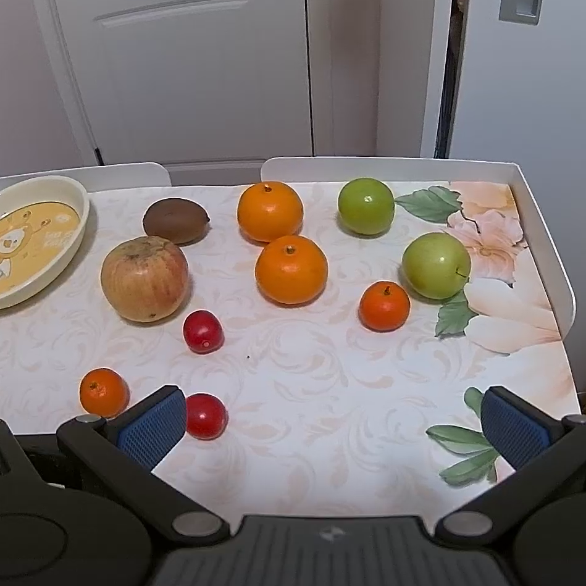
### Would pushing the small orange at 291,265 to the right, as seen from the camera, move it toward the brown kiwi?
no

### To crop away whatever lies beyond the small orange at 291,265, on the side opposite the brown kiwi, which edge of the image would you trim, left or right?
right

